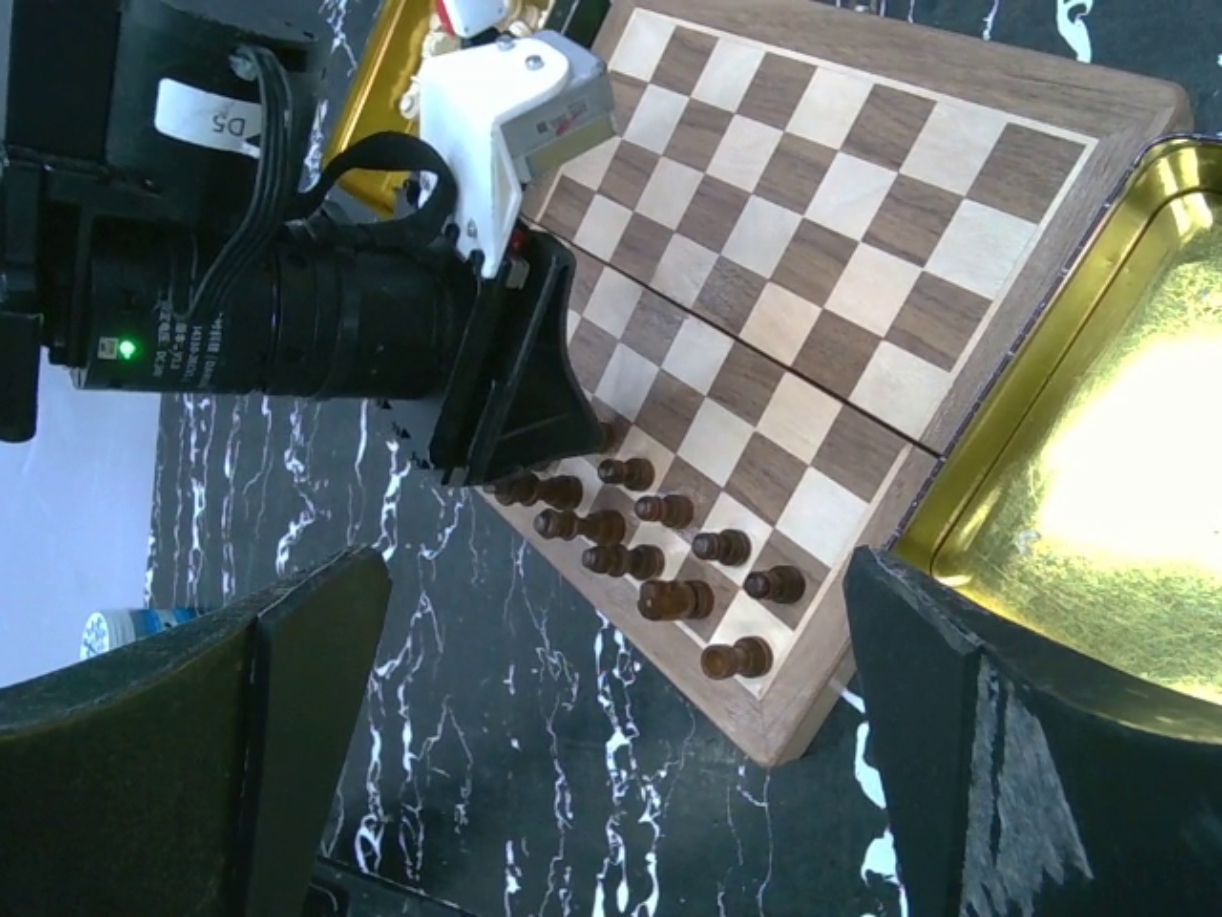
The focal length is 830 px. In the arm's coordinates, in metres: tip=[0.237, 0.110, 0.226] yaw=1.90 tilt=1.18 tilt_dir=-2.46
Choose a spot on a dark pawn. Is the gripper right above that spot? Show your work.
Dark pawn: at (774, 583)
Spot straight below the gripper: (981, 587)
Gap right in the image ≈ -0.066 m
Gap up in the image ≈ 0.002 m
Image right, in the arm's axes = (cos(yaw), sin(yaw)) = (cos(1.90), sin(1.90)) = (-0.323, 0.946)
Image up, in the arm's axes = (-sin(yaw), cos(yaw)) = (-0.946, -0.323)
Move = gap right × image right + gap up × image up = -0.066 × (-0.323, 0.946) + 0.002 × (-0.946, -0.323) = (0.019, -0.063) m
Target = tip + move = (0.237, 0.110) + (0.019, -0.063) = (0.256, 0.047) m
Distance to move = √(0.019² + (-0.063)²) = 0.066 m
Lined up (within 0.02 m)? 0.066 ≥ 0.02, so no
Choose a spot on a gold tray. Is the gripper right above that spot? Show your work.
Gold tray: at (1190, 507)
Spot straight below the gripper: (981, 587)
Gap right in the image ≈ 0.070 m
Gap up in the image ≈ 0.024 m
Image right, in the arm's axes = (cos(yaw), sin(yaw)) = (cos(1.90), sin(1.90)) = (-0.323, 0.946)
Image up, in the arm's axes = (-sin(yaw), cos(yaw)) = (-0.946, -0.323)
Move = gap right × image right + gap up × image up = 0.070 × (-0.323, 0.946) + 0.024 × (-0.946, -0.323) = (-0.045, 0.058) m
Target = tip + move = (0.237, 0.110) + (-0.045, 0.058) = (0.192, 0.168) m
Distance to move = √((-0.045)² + 0.058²) = 0.073 m
Lined up (within 0.02 m)? 0.073 ≥ 0.02, so no
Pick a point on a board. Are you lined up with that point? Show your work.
Board: at (835, 201)
Spot straight below the gripper: (981, 587)
Gap right in the image ≈ -0.039 m
Gap up in the image ≈ 0.159 m
Image right, in the arm's axes = (cos(yaw), sin(yaw)) = (cos(1.90), sin(1.90)) = (-0.323, 0.946)
Image up, in the arm's axes = (-sin(yaw), cos(yaw)) = (-0.946, -0.323)
Move = gap right × image right + gap up × image up = -0.039 × (-0.323, 0.946) + 0.159 × (-0.946, -0.323) = (-0.138, -0.088) m
Target = tip + move = (0.237, 0.110) + (-0.138, -0.088) = (0.099, 0.022) m
Distance to move = √((-0.138)² + (-0.088)²) = 0.164 m
Lined up (within 0.02 m)? 0.164 ≥ 0.02, so no
